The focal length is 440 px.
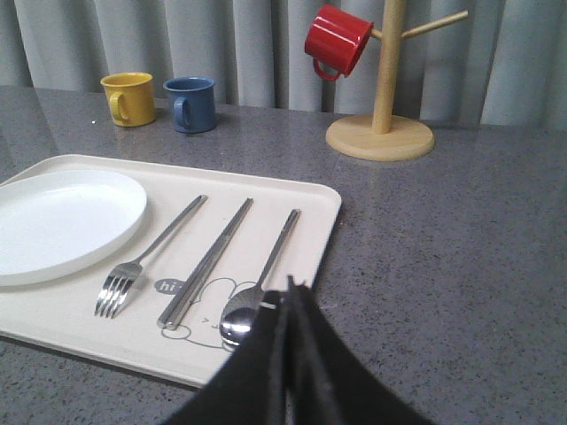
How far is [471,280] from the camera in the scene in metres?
0.360

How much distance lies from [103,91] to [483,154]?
686mm

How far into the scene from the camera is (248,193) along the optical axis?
48.4 centimetres

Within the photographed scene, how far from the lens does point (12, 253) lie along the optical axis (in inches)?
15.54

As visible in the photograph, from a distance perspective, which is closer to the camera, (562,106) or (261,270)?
(261,270)

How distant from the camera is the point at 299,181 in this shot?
510 mm

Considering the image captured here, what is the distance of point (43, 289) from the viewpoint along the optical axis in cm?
35.8

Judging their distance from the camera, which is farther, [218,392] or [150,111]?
[150,111]

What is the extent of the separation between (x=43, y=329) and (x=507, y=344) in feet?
1.081

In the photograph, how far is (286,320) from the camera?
9.4 cm

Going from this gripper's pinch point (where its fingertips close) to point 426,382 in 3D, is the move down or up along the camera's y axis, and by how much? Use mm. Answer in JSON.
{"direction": "down", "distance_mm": 82}

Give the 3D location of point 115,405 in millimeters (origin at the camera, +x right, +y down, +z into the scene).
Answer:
(-101, 124, 270)

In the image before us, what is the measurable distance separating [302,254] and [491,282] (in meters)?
0.156

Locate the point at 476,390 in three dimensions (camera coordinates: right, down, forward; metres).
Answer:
(0.121, 0.117, 0.274)

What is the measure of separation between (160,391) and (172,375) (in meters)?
0.011

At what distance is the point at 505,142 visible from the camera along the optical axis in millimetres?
598

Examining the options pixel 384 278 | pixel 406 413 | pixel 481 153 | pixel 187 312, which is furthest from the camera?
pixel 481 153

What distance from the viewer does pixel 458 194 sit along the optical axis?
480 millimetres

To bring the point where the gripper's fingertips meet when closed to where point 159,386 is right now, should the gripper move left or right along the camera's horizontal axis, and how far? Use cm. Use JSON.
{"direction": "left", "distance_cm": 8.0}

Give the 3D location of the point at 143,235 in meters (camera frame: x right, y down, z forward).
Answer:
(-0.131, 0.032, 0.419)

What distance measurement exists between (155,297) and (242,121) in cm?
39.3

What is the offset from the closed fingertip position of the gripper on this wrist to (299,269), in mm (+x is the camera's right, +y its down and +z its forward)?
(13, 26, 257)

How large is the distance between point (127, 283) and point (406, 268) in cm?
23.0

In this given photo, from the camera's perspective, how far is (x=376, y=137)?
0.588 meters

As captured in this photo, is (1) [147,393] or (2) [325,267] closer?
(1) [147,393]

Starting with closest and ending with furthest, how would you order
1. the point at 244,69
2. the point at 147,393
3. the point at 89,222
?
the point at 147,393 < the point at 89,222 < the point at 244,69

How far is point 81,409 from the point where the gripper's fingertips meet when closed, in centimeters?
21.7
